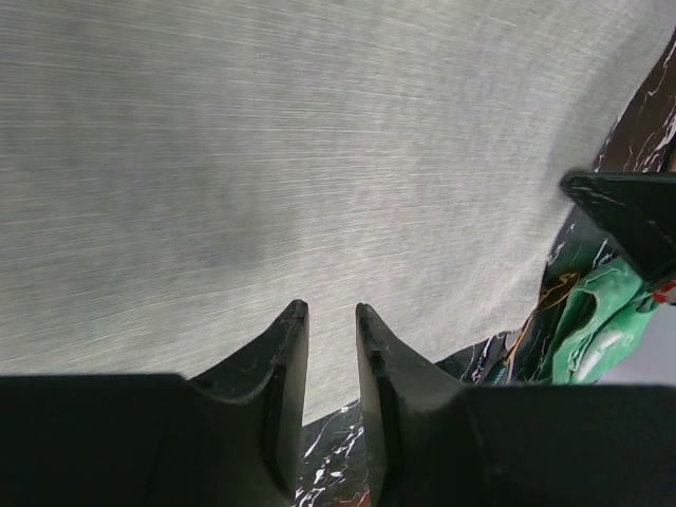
1. What's the front-to-back distance from the spot at pixel (330, 412) to the spot at pixel (354, 461), relative to the camera? A rough figure will do. Answer in a sentence.
The spot at pixel (354, 461) is farther from the camera than the spot at pixel (330, 412) by 55 mm.
2. What's the front-to-back distance from the spot at pixel (270, 401) to the spot at pixel (580, 133), relative to the camera? A rough figure will do. Answer in a sentence.
The spot at pixel (580, 133) is farther from the camera than the spot at pixel (270, 401) by 208 mm.
3. What's the front-to-back distance from the spot at pixel (13, 288) to the spot at pixel (346, 135), relative to the camera? A rough figure will do. Answer in a sentence.
The spot at pixel (346, 135) is farther from the camera than the spot at pixel (13, 288) by 45 mm.
